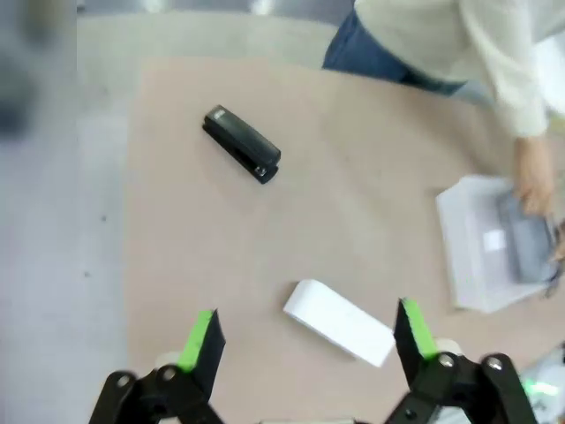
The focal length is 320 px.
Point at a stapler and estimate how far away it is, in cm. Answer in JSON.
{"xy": [243, 144], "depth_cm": 38.8}
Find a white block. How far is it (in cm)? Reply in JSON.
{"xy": [340, 322], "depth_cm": 34.6}
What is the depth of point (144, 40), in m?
1.265
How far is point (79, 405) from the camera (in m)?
0.928
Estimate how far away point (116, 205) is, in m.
1.107
